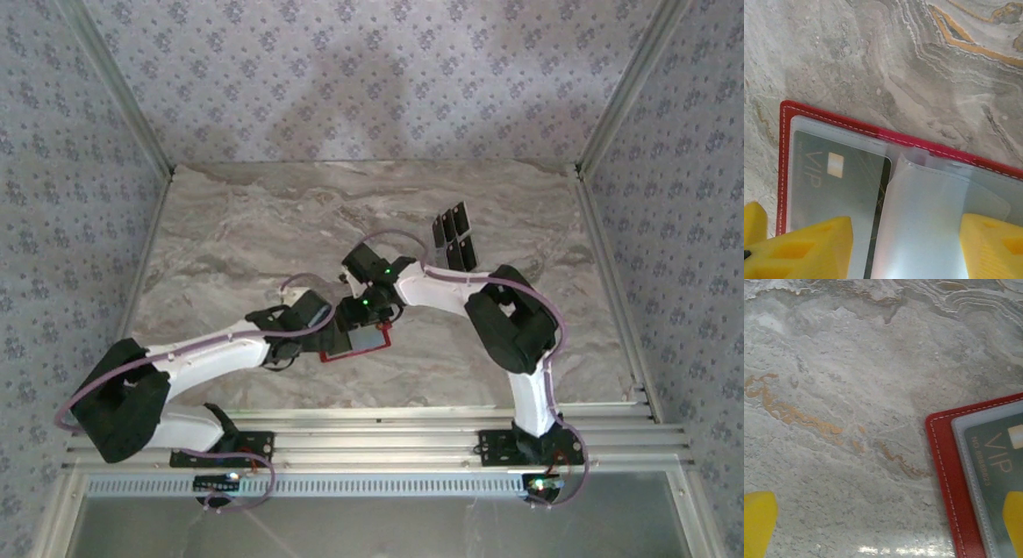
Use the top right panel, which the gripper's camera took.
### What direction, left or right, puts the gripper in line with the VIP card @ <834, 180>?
left

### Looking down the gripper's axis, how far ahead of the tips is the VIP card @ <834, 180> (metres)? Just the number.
0.020

